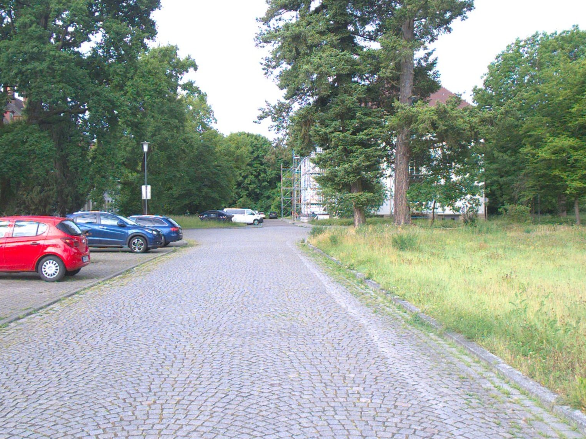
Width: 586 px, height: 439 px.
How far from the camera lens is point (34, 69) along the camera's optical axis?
3938 cm

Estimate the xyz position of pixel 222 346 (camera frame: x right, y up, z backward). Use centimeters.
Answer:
(-78, -135, -697)

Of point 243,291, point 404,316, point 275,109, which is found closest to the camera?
point 404,316

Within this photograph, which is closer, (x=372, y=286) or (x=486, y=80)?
(x=372, y=286)

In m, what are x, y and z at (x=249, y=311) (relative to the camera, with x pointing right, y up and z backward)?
(-0.67, -1.34, -9.54)

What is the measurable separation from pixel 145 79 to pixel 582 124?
30676mm

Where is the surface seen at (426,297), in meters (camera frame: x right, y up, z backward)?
(2.11, -1.18, -9.98)

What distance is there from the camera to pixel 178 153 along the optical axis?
78.5 meters

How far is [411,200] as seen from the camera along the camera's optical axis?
3599 cm

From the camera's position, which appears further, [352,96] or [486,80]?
[486,80]

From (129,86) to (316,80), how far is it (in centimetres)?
1597

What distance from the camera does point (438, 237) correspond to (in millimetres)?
24122

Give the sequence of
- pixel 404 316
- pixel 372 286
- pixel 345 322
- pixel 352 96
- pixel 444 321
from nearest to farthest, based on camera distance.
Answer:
pixel 444 321
pixel 345 322
pixel 404 316
pixel 372 286
pixel 352 96

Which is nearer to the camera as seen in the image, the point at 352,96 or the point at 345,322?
the point at 345,322

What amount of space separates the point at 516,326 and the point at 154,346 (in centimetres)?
402

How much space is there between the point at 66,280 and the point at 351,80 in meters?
25.5

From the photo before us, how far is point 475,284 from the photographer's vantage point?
38.3 feet

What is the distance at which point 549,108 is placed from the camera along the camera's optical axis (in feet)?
142

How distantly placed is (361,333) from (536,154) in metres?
36.3

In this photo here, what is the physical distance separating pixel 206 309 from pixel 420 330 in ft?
11.0

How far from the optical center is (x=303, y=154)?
38766 millimetres

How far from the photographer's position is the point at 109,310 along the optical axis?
32.0 feet

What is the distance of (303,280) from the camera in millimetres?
13745
